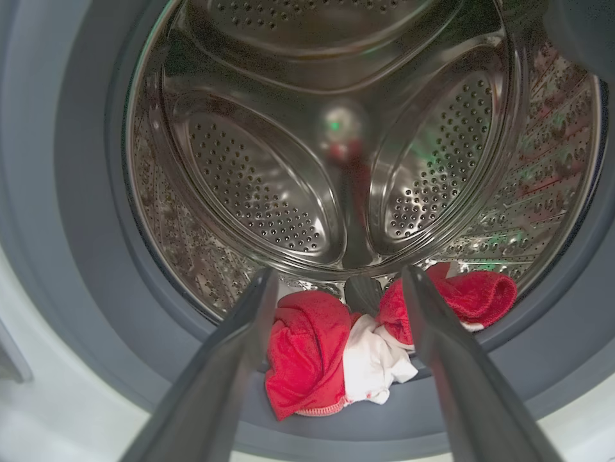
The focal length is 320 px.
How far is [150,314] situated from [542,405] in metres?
0.249

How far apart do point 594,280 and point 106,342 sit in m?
0.273

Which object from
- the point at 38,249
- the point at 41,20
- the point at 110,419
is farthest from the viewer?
the point at 110,419

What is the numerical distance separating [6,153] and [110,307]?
0.297 ft

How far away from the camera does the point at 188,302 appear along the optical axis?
0.787 ft

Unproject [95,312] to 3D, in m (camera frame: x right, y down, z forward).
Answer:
(-0.102, 0.039, 0.159)

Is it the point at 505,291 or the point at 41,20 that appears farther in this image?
the point at 505,291

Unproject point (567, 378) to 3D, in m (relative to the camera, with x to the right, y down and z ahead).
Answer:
(0.156, 0.090, 0.170)

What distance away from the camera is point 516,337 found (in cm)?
21.1

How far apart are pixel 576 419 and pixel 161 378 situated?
26.2 cm

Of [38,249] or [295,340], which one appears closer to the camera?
[38,249]

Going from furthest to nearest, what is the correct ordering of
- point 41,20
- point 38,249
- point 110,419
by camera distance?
point 110,419 > point 38,249 > point 41,20

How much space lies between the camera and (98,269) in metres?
0.160

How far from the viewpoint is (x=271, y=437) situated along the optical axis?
0.214 metres

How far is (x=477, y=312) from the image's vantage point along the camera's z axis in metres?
0.232

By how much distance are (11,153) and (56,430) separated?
0.569 feet

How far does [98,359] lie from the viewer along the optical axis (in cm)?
16.2

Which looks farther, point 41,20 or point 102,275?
point 102,275

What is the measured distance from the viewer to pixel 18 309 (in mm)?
142

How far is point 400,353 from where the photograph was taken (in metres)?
0.249

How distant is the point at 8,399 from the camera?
0.177 m

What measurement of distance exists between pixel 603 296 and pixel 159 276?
27.5 cm

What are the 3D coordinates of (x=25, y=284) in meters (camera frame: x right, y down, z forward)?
(-0.115, 0.022, 0.135)
